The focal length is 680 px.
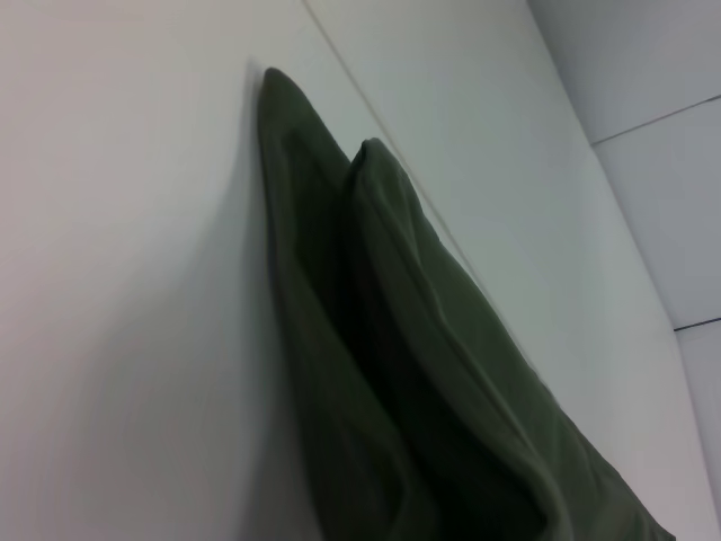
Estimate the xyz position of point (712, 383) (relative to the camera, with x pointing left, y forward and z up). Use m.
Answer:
(-0.533, 1.027, -0.162)

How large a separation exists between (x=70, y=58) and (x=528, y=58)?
24.40 inches

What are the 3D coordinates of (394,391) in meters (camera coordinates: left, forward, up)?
(-0.014, 0.224, -0.038)

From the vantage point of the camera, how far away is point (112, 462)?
14.2 centimetres

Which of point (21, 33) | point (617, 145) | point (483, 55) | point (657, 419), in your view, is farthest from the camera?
point (617, 145)

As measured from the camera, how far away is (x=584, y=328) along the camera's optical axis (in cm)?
55.6

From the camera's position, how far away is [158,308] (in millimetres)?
165

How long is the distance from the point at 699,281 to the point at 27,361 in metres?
1.076

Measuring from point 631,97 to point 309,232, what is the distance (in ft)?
2.518

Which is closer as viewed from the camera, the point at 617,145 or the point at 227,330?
the point at 227,330

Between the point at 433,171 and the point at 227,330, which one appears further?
the point at 433,171

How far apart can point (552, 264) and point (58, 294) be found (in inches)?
17.46

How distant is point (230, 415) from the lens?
0.576 ft

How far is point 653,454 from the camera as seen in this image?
644 mm

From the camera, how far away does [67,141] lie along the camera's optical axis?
15.7cm

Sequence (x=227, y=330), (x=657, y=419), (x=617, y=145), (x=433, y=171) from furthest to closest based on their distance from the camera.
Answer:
(x=617, y=145) → (x=657, y=419) → (x=433, y=171) → (x=227, y=330)

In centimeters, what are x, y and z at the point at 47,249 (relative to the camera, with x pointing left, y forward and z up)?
(6.3, 14.4, 0.5)

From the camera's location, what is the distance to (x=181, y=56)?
204mm

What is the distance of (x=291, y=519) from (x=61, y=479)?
7.0 centimetres

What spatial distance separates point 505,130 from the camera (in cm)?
53.1

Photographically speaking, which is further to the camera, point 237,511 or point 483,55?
point 483,55

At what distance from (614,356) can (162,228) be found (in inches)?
21.36

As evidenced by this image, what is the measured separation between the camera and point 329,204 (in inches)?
9.51
